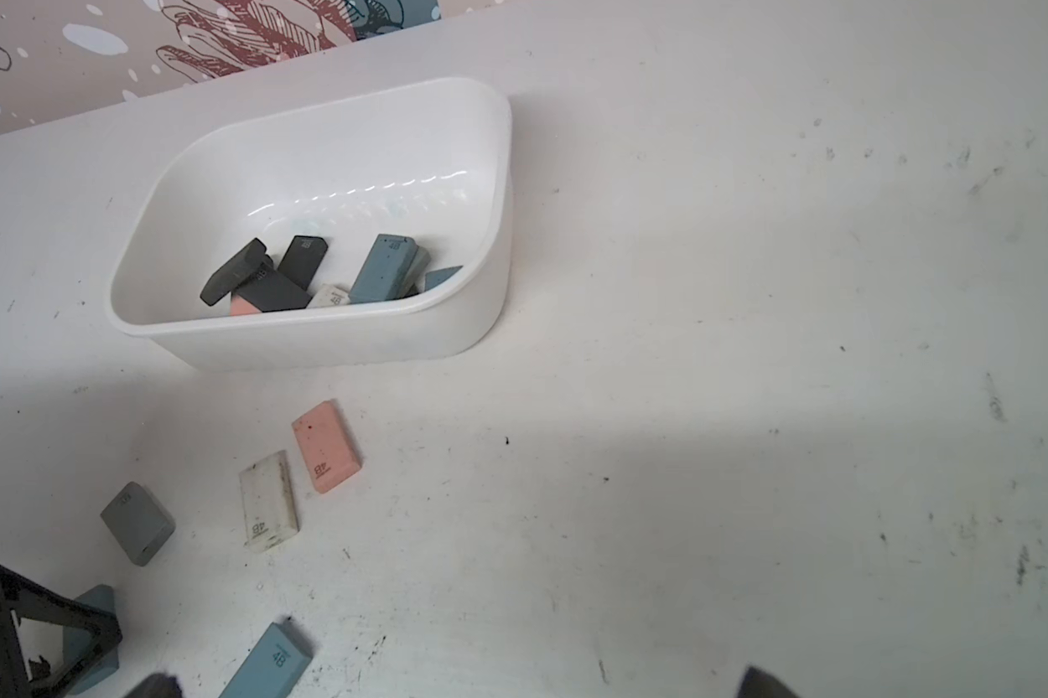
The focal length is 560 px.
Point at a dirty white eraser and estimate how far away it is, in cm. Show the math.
Pixel: (263, 482)
Opposite edges: (259, 461), (273, 545)
Size in pixels = √((273 − 259)² + (545 − 461)²) = 85 px
Physical size ≈ 4.6 cm
Depth = focal length × physical size ÷ size in pixels = 560 × 4.6 ÷ 85 = 30.3 cm
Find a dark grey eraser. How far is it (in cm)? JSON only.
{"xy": [135, 517], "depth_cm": 32.3}
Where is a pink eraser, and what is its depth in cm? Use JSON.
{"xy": [330, 457], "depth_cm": 30.3}
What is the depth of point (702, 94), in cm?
36.3
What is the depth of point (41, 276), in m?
0.491
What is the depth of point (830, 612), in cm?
21.5
